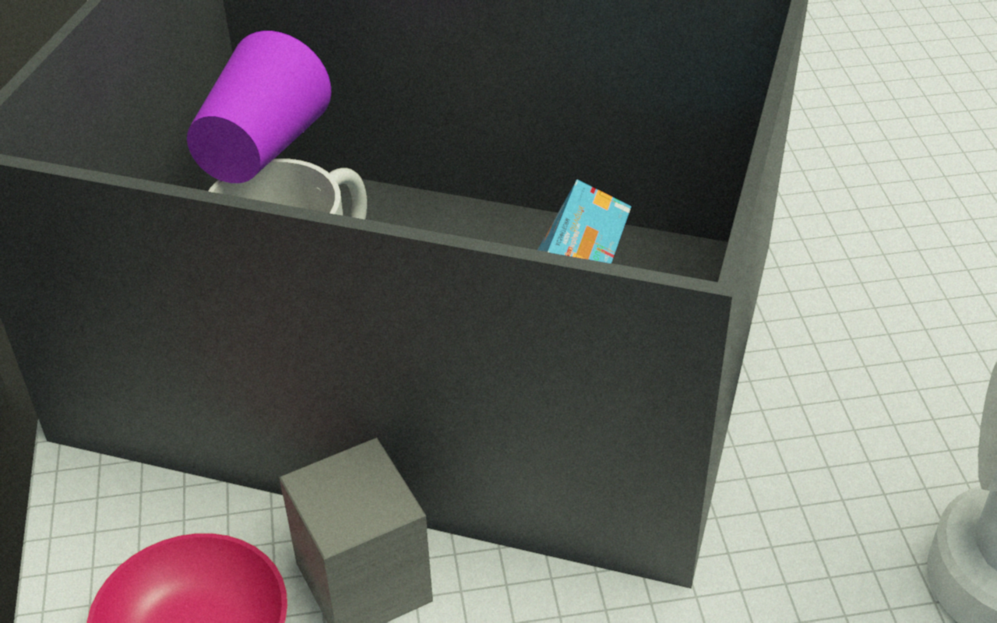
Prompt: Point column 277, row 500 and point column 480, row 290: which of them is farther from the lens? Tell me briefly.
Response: The more distant is point column 277, row 500.

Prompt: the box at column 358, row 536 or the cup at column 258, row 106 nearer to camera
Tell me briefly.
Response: The closer one is the box.

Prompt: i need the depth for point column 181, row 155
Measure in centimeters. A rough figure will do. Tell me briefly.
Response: The depth is 92cm.

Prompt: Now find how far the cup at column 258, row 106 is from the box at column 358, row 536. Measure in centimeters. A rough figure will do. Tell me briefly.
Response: Roughly 29cm.

